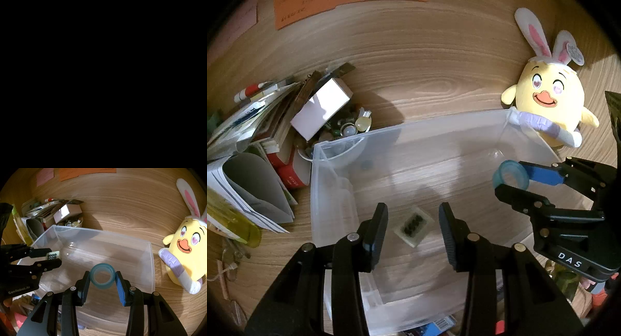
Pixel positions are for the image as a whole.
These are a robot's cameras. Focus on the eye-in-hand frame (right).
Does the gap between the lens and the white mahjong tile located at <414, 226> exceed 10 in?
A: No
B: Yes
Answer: A: No
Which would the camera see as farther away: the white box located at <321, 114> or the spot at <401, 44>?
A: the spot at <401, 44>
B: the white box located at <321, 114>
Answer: A: the spot at <401, 44>
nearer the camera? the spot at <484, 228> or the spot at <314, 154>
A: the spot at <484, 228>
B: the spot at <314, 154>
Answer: B: the spot at <314, 154>
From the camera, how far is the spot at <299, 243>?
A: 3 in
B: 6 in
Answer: B: 6 in
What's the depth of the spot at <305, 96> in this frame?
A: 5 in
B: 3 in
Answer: A: 5 in
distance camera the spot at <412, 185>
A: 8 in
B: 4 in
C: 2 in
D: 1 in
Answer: A: 8 in
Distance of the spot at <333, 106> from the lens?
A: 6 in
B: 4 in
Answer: A: 6 in
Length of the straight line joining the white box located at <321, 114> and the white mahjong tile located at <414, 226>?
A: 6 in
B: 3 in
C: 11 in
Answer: A: 6 in
